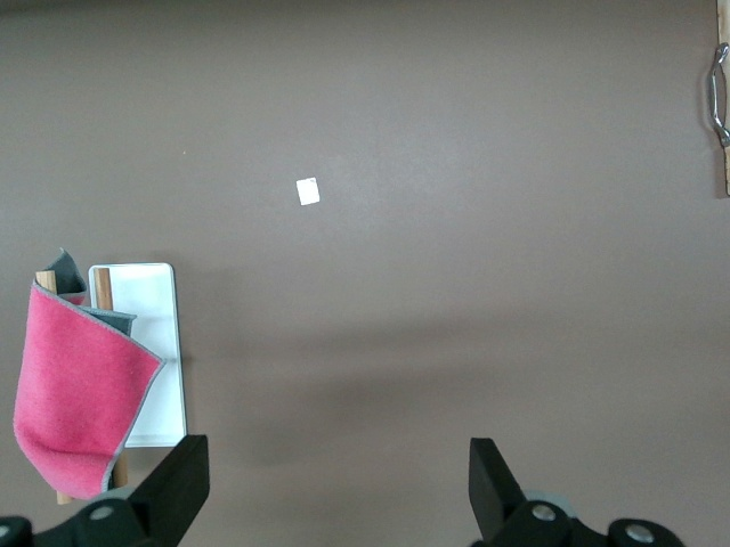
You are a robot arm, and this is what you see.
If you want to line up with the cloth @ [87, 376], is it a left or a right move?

left

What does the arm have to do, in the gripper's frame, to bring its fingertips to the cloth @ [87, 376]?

Left by 11.0 inches, down by 2.5 inches, forward by 11.0 inches.

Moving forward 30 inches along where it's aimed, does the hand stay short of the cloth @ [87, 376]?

No.

